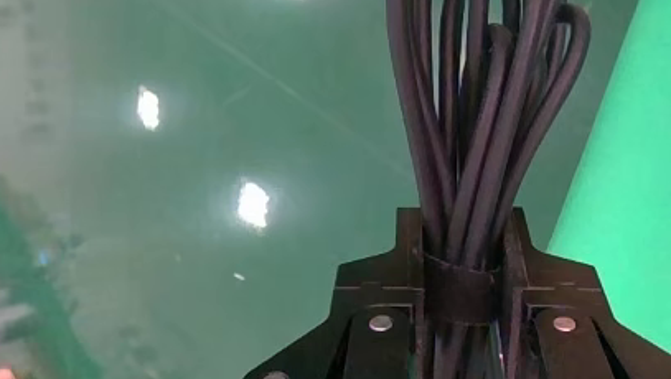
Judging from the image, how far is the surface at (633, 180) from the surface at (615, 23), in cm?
9.3
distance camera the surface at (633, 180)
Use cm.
41.2
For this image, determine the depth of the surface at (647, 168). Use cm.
40.4
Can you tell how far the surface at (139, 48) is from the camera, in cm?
87.9
